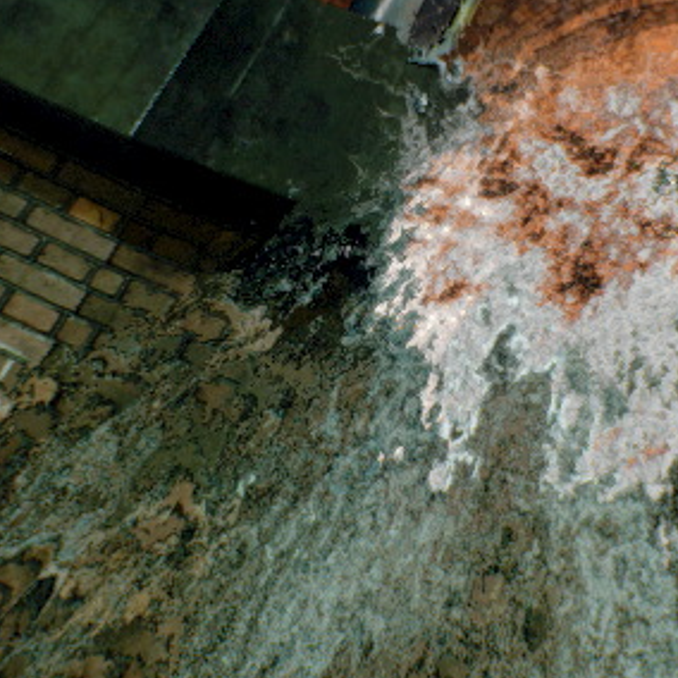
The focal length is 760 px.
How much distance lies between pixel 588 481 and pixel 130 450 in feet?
4.17

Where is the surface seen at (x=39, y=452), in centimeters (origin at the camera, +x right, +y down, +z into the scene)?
(-84, 31, 226)

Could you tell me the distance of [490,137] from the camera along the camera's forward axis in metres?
2.12

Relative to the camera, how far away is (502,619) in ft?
6.36

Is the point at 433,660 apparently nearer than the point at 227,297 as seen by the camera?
Yes

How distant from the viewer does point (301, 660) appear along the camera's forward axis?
201cm

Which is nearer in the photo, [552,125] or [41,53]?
[41,53]

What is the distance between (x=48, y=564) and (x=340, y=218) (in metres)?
1.21

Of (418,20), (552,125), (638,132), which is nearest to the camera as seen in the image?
(418,20)

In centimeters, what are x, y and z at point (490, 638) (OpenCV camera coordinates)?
(38, 73, 193)

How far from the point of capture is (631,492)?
6.43 feet

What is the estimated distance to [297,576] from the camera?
209 centimetres

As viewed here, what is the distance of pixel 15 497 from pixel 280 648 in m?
0.84

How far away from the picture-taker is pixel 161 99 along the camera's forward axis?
2.25m

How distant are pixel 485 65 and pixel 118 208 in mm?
4644

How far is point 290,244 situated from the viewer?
2.41m

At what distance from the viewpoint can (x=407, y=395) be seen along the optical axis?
2.22m

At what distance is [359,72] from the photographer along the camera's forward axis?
2254 mm

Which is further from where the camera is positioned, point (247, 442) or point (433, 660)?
point (247, 442)

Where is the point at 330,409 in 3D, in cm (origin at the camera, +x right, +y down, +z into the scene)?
(-2, 20, 225)

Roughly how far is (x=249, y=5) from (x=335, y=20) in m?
0.28

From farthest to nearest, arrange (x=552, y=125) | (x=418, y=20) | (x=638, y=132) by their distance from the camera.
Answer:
(x=638, y=132), (x=552, y=125), (x=418, y=20)

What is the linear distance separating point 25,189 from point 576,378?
1.80m
